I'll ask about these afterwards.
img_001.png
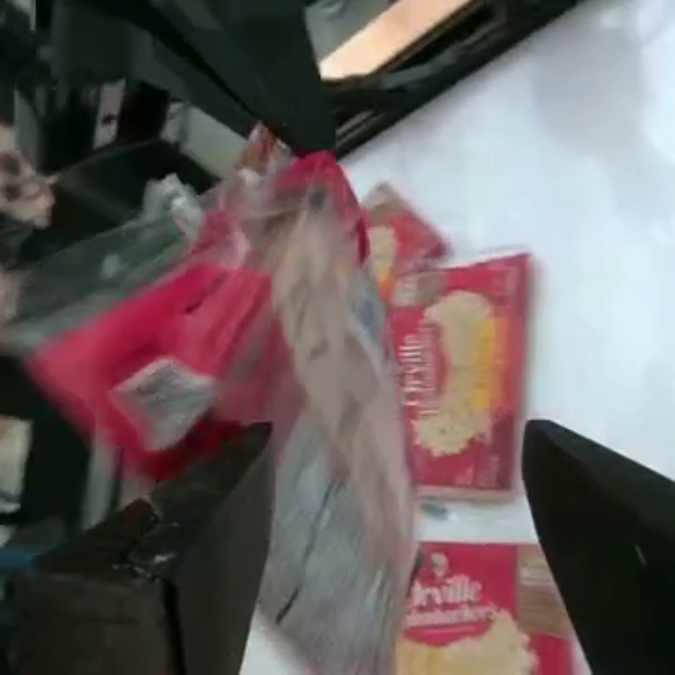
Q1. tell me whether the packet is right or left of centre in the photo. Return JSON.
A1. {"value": "right"}

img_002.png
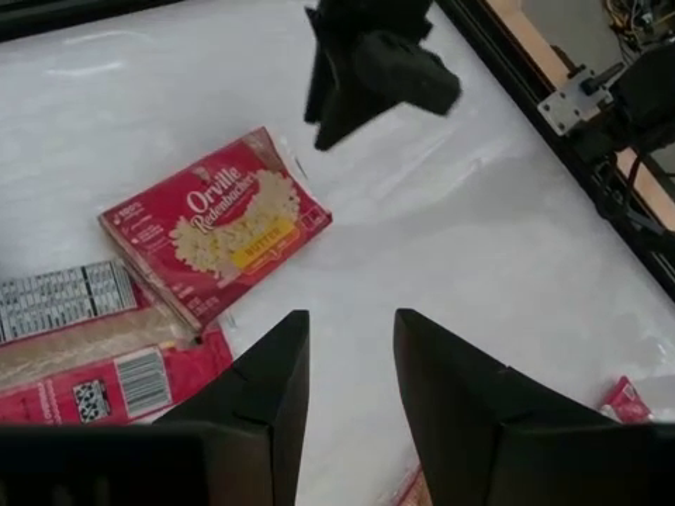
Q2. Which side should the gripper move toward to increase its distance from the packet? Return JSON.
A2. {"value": "right"}

